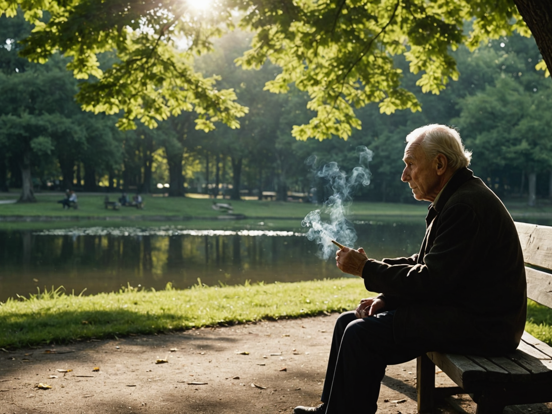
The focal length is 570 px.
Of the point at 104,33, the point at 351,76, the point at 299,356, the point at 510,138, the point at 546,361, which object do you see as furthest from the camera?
the point at 510,138

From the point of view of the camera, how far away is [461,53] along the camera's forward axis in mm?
51285

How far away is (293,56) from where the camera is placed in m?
11.2

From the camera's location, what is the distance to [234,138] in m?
49.0

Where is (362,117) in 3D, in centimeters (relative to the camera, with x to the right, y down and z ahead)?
(794, -818, 5213)

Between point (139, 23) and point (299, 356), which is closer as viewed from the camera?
point (299, 356)

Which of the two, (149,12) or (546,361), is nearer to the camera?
(546,361)

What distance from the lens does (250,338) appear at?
5.90m

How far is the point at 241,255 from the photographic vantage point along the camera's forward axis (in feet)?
52.4

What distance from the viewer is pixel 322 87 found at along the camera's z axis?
11.6 metres

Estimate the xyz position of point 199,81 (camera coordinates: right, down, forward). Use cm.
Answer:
(-161, -265, 1199)

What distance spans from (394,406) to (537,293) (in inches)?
48.9

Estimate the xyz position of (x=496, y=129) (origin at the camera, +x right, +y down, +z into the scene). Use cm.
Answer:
(1750, -618, 4500)

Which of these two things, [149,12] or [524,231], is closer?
[524,231]

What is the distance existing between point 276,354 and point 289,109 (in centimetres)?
4432

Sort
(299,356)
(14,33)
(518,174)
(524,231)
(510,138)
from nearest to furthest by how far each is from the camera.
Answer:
(524,231) < (299,356) < (14,33) < (510,138) < (518,174)

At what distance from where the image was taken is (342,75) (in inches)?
441

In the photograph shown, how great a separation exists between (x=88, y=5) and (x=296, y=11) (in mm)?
3649

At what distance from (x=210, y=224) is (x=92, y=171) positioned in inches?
1150

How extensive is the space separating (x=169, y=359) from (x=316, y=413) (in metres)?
2.03

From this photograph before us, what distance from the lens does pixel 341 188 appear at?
4.46m

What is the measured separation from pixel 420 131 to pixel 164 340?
11.9 ft

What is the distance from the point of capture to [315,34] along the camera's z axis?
10313mm
